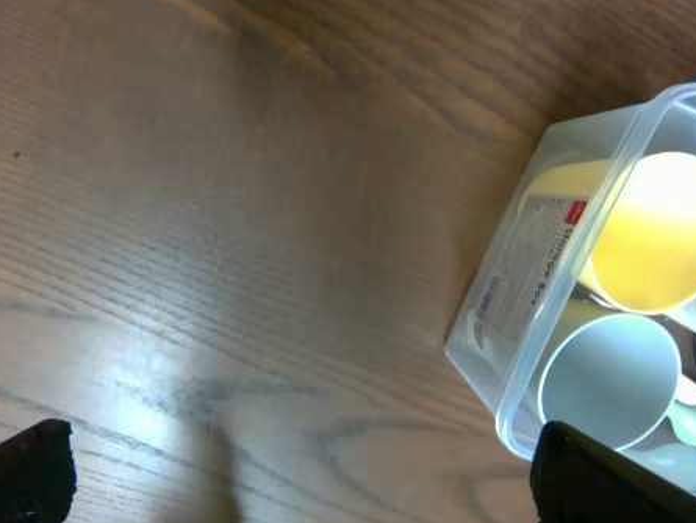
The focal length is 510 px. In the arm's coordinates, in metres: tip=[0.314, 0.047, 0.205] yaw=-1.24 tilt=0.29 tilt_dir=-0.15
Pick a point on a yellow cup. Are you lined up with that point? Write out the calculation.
Yellow cup: at (662, 246)
Going straight down, the gripper lands at: (244, 256)
Error right in the image ≈ 0.207 m
Error up in the image ≈ 0.015 m
Image right, in the arm's axes = (cos(yaw), sin(yaw)) = (cos(-1.24), sin(-1.24)) = (0.325, -0.946)
Image up, in the arm's axes = (-sin(yaw), cos(yaw)) = (0.946, 0.325)
Move = error right × image right + error up × image up = 0.207 × (0.325, -0.946) + 0.015 × (0.946, 0.325) = (0.081, -0.191) m
New position = tip + move = (0.314, 0.047) + (0.081, -0.191) = (0.395, -0.144) m
Distance to move = √(0.081² + (-0.191)²) = 0.207 m
Lined up (within 0.02 m)? 0.207 ≥ 0.02, so no
